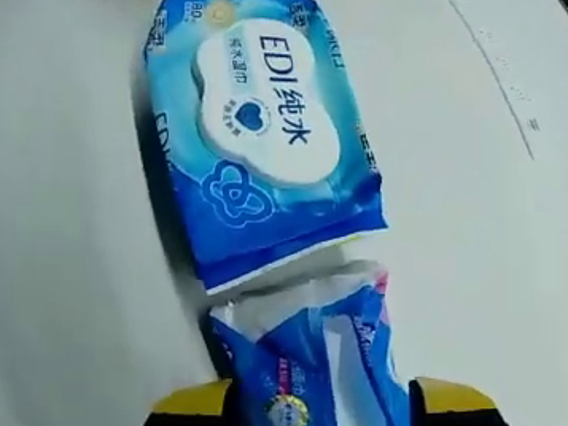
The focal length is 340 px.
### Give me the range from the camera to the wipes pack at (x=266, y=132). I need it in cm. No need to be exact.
16 centimetres

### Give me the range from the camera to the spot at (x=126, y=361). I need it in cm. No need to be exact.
16 centimetres

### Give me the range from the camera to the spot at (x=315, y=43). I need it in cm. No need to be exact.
19 centimetres

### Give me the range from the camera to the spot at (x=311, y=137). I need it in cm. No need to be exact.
17 centimetres

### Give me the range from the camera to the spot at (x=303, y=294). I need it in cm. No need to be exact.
15 centimetres

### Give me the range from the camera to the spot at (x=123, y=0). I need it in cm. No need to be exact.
21 centimetres

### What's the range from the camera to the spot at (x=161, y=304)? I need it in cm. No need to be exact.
17 centimetres

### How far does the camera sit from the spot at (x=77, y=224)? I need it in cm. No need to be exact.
17 centimetres

